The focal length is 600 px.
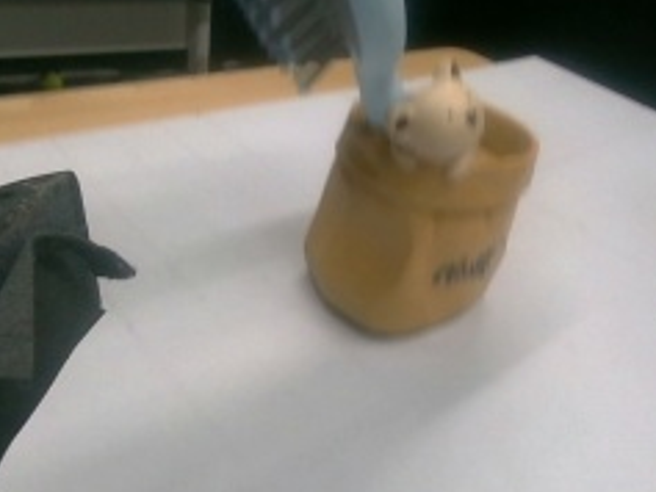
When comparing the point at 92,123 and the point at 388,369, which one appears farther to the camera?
the point at 92,123

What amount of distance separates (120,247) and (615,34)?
3.592ft

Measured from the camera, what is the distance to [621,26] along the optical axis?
106.4 centimetres

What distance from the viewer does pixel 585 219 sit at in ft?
1.15

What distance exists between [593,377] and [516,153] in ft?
0.32

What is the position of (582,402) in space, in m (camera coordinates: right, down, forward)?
(0.098, 0.060, 0.227)

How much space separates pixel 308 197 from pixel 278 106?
0.12 metres

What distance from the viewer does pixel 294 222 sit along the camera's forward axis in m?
0.30

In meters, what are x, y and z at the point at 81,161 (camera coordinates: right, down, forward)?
(-0.125, -0.043, 0.311)

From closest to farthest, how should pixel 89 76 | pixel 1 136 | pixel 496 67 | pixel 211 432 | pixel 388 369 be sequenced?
pixel 211 432 < pixel 388 369 < pixel 1 136 < pixel 496 67 < pixel 89 76

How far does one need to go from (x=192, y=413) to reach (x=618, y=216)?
0.946 feet

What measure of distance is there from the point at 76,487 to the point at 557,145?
393mm

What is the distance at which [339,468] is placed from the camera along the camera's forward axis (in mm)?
187

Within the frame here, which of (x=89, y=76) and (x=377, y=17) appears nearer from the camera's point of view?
(x=377, y=17)

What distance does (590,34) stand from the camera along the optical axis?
43.82 inches

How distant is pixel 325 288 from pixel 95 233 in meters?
0.10

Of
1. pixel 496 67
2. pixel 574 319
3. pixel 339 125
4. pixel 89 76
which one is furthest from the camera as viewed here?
pixel 89 76

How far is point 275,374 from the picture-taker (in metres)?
0.21

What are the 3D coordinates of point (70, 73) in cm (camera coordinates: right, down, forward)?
(-83.3, -56.2, 197.2)

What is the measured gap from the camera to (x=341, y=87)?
1.586 ft

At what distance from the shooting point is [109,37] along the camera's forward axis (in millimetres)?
1619

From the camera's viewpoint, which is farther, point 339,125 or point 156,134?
point 339,125

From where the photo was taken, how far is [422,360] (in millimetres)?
232
